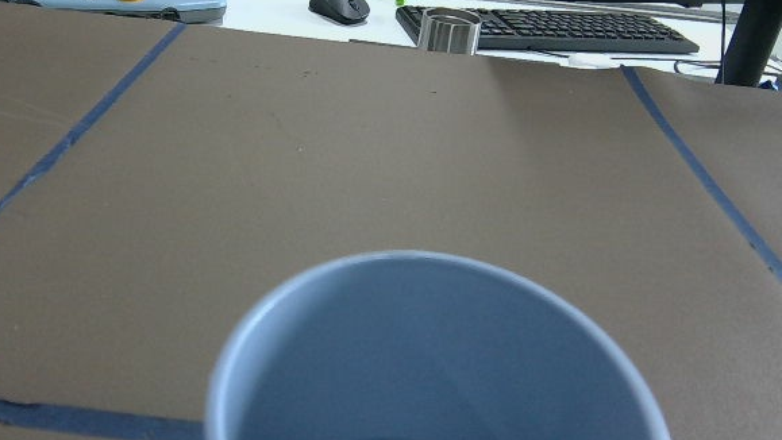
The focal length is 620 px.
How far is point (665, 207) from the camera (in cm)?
37.2
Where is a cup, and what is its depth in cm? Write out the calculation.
Location: (450, 31)
Opposite edges: (420, 27), (478, 33)
Span in the image = sqrt((478 - 420)^2 + (33 - 27)^2) = 58 px
Real span ≈ 5.5 cm
Depth = focal length * real span / span in the image = 620 * 5.5 / 58 = 58.8 cm
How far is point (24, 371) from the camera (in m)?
0.23
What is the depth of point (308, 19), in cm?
91.6
